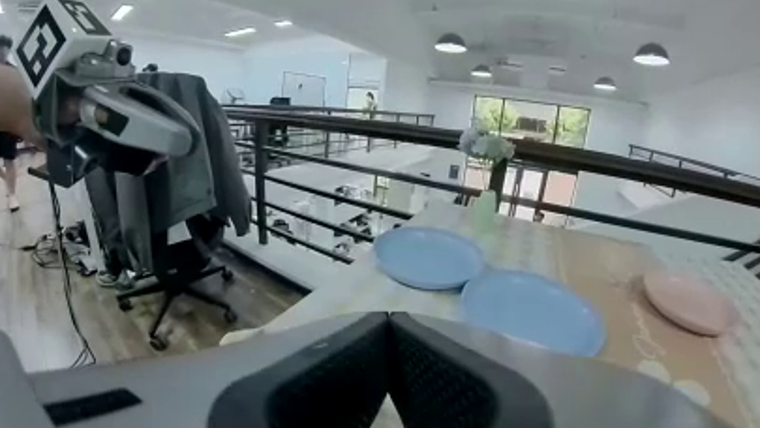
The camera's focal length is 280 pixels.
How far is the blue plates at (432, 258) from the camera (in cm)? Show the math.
Real size ≈ 23.7 cm
Edges: (376, 258), (483, 258)
Size in the image = 483 − 376 = 107 px
Distance = focal length × real size / size in the image = 280 × 23.7 / 107 = 62.0 cm
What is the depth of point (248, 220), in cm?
123.2
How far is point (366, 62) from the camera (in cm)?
599.8
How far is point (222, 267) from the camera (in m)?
1.53
